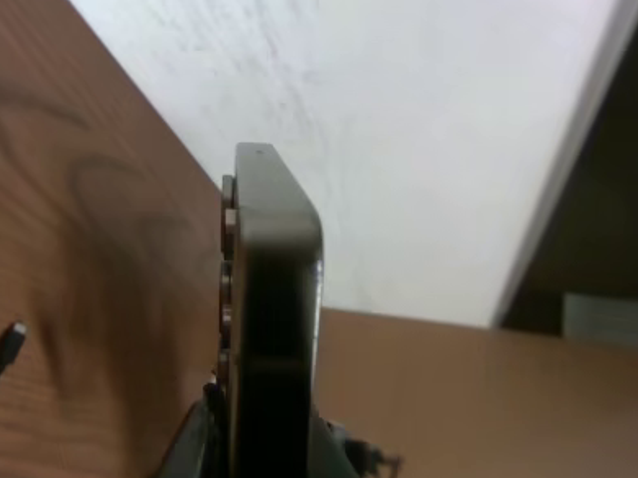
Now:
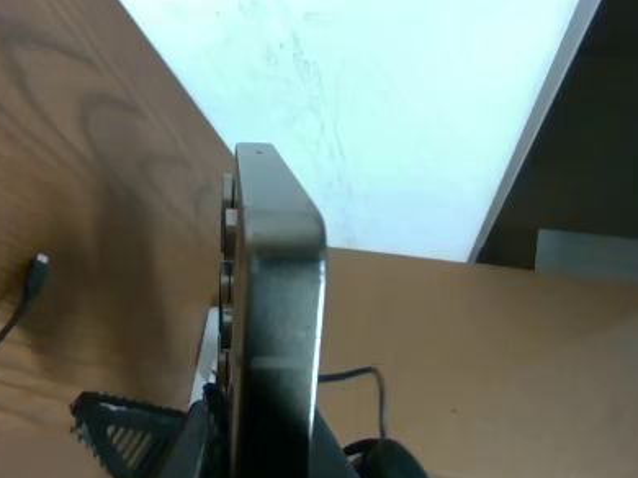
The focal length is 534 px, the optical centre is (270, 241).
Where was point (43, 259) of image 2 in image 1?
[20, 328]
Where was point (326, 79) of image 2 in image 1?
[330, 139]
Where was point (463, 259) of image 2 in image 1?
[484, 324]
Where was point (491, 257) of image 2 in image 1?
[515, 323]
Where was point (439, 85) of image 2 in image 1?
[448, 146]
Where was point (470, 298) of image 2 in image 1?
[492, 365]
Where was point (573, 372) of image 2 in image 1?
[609, 449]
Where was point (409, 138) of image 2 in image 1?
[420, 199]
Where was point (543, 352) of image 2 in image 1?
[575, 426]
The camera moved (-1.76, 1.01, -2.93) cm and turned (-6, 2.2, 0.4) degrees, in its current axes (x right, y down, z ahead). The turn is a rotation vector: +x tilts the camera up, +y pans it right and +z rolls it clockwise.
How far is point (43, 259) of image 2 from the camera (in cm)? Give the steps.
Match in image 1: (20, 328)
Lens distortion: small
Corrected for the turn = (20, 328) rotated by (6, -2.2, -0.4) degrees = (-2, 274)
Disparity in x = -2 - 43 = -45 px
Pixels from centre = -2 - 270 = -272 px
Depth = (focal length * move right - pixels from centre * move ahead) / disparity = (534 * (-1.76) - (-272) * (-2.93)) / (-45) = (-939.84 - 796.96) / (-45) = -1736.8 / (-45) = 38.6 cm
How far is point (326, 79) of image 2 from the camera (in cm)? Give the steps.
Match in image 1: (330, 139)
Lens distortion: small
Corrected for the turn = (330, 139) rotated by (6, -2.2, -0.4) degrees = (310, 80)
Disparity in x = 310 - 326 = -16 px
Pixels from centre = 310 - 270 = 40 px
Depth = (focal length * move right - pixels from centre * move ahead) / disparity = (534 * (-1.76) - 40 * (-2.93)) / (-16) = (-939.84 - (-117.2)) / (-16) = -822.64 / (-16) = 51.4 cm
